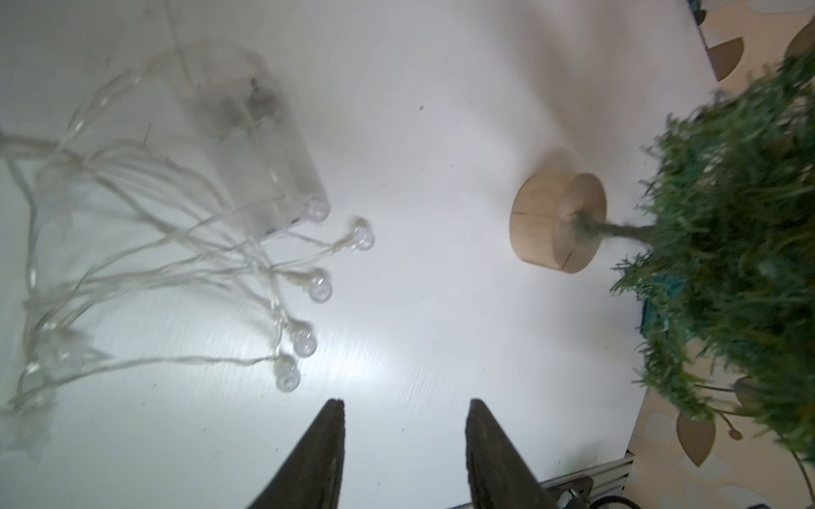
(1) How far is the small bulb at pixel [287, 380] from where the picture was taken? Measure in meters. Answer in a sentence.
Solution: Along the camera's viewing axis, the small bulb at pixel [287, 380] is 0.210 meters out.
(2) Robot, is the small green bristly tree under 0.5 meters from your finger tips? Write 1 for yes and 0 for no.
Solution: 1
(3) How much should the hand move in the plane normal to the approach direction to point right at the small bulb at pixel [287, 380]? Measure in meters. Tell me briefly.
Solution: Move the gripper 0.088 meters left and 0.085 meters down.
